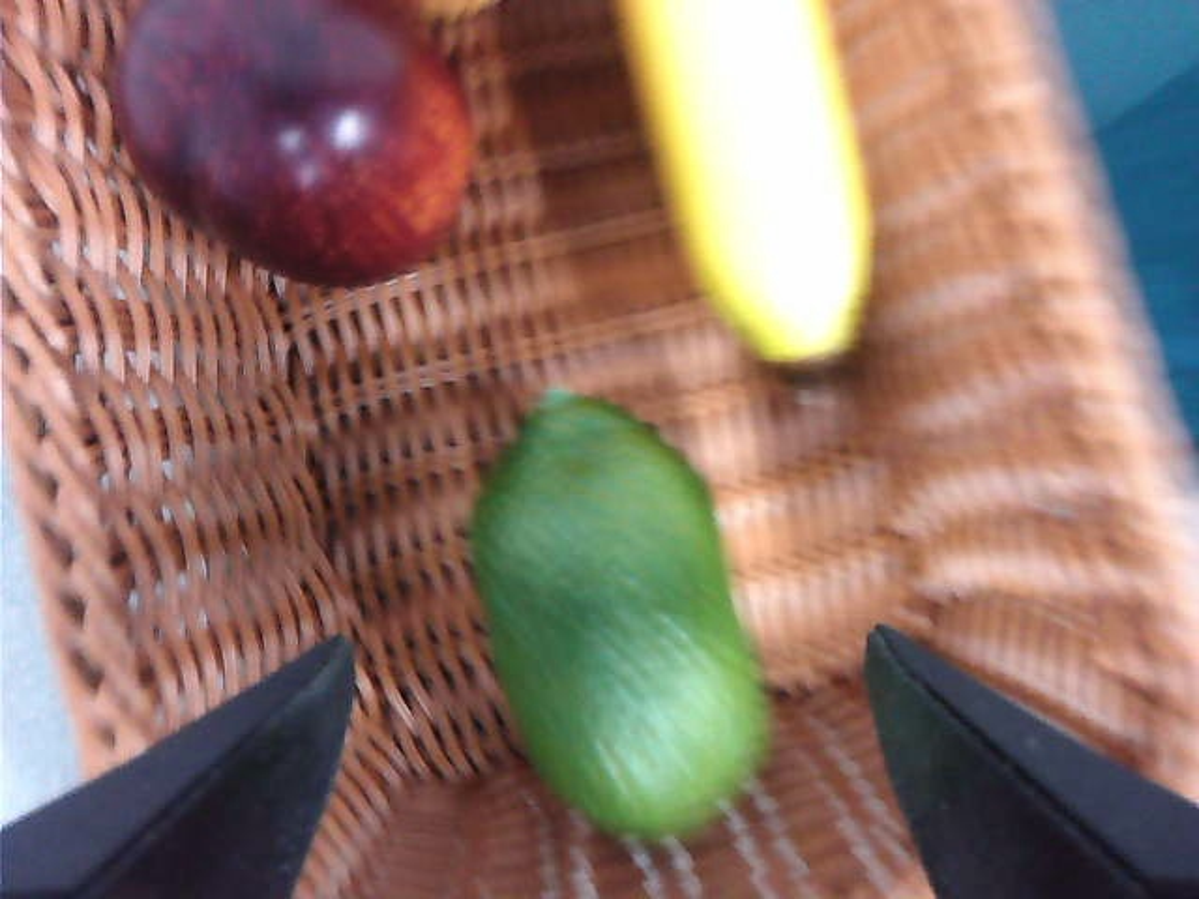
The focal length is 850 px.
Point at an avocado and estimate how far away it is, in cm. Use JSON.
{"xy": [615, 617], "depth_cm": 14.7}
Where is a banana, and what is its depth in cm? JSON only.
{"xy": [750, 162], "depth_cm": 16.7}
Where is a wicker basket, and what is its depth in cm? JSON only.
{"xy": [188, 525], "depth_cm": 16.4}
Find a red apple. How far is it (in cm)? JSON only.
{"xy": [291, 133], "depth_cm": 14.7}
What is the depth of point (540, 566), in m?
0.151
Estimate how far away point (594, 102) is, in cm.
20.5
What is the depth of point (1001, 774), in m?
0.086
